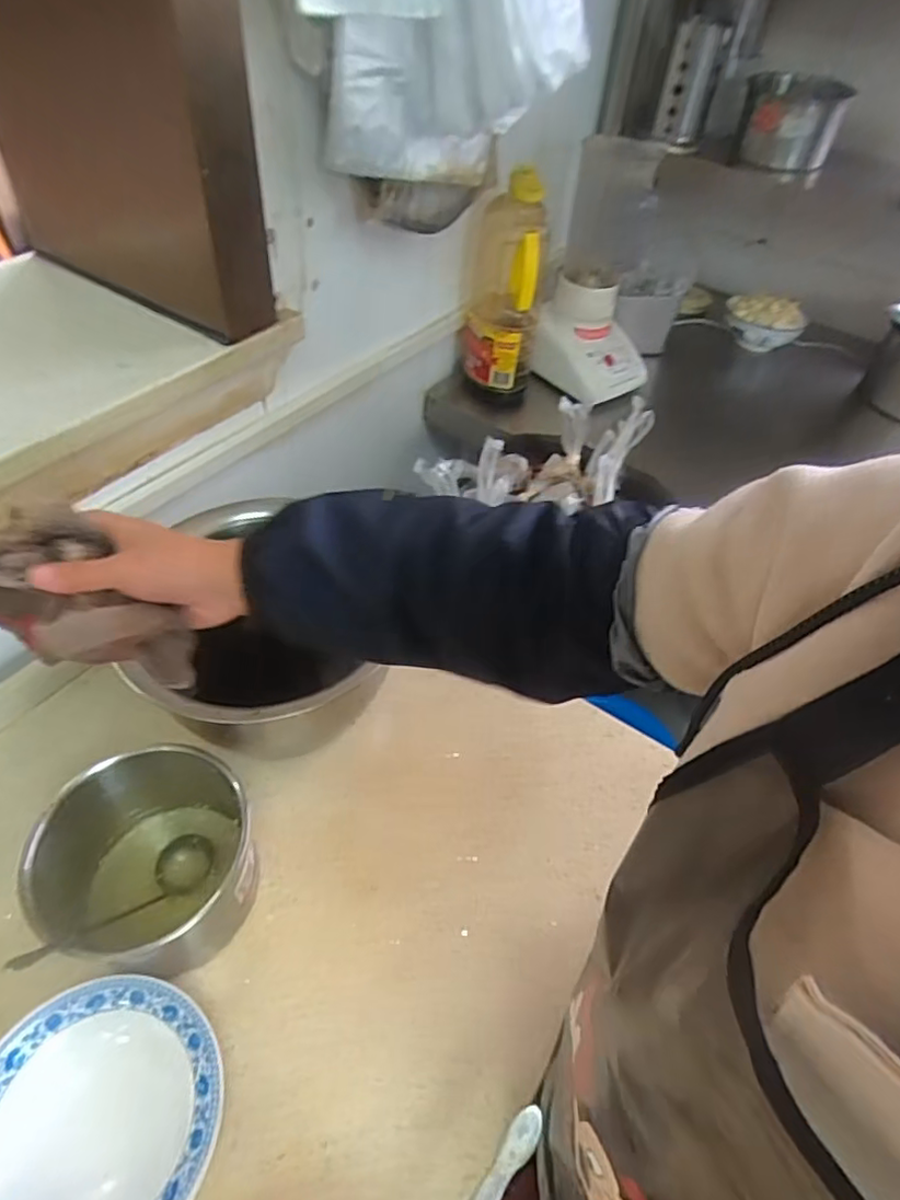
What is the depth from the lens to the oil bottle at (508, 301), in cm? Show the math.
Opposite edges: (523, 166), (488, 403)
True size parallel to the image plane ~ 34.8 cm
Size in the image = sqrt((523 - 488)**2 + (403 - 166)**2) = 240 px
Focal length ~ 660 px
Depth = focal length * true size / size in the image = 660 * 34.8 / 240 = 95.7 cm
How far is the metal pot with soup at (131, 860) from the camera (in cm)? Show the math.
Opposite edges: (18, 868), (258, 866)
True size parallel to the image plane ~ 19.1 cm
Size in the image = sqrt((258 - 18)**2 + (868 - 866)**2) = 240 px
Depth = focal length * true size / size in the image = 660 * 19.1 / 240 = 52.5 cm
